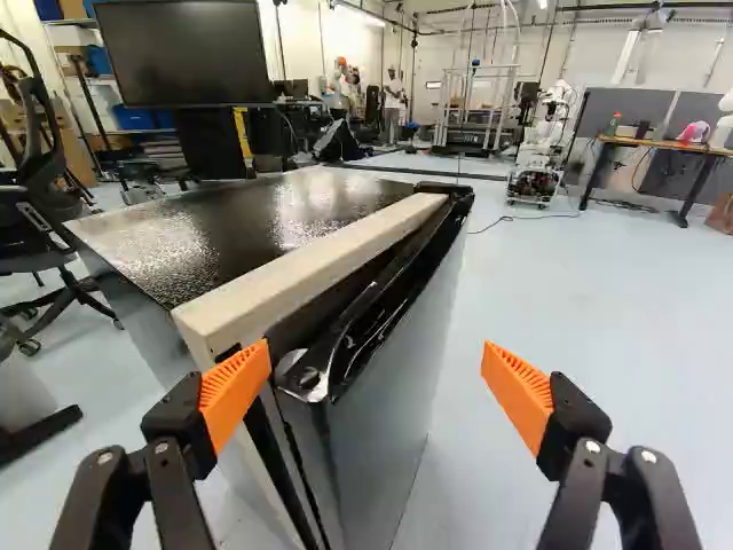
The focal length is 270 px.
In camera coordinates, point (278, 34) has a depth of 5255mm.
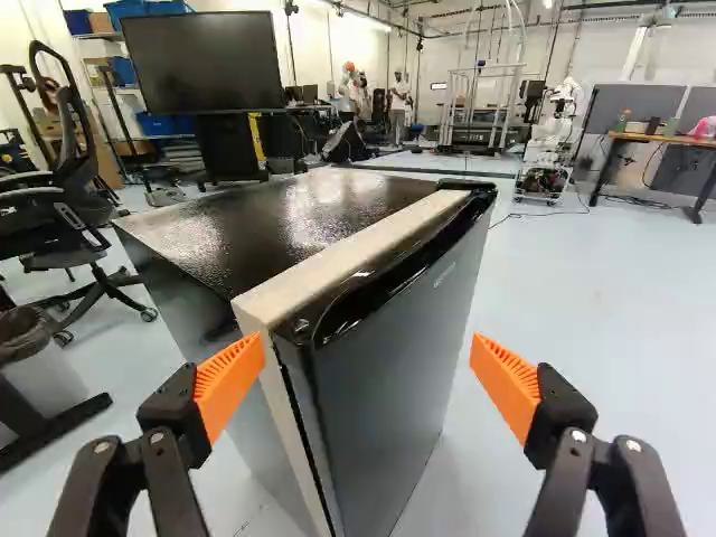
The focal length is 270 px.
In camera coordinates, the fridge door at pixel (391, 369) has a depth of 309mm.
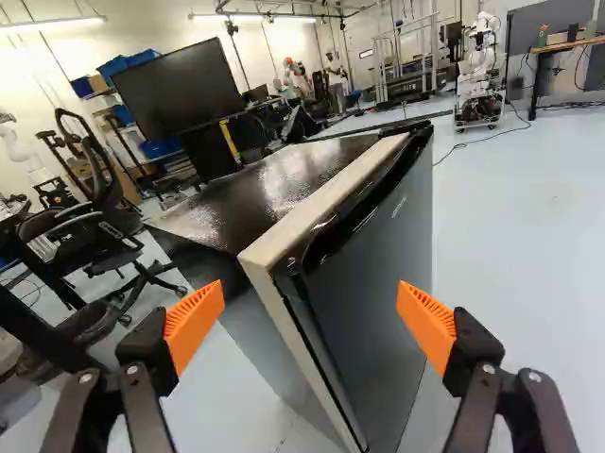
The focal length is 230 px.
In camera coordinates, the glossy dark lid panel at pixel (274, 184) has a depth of 412mm.
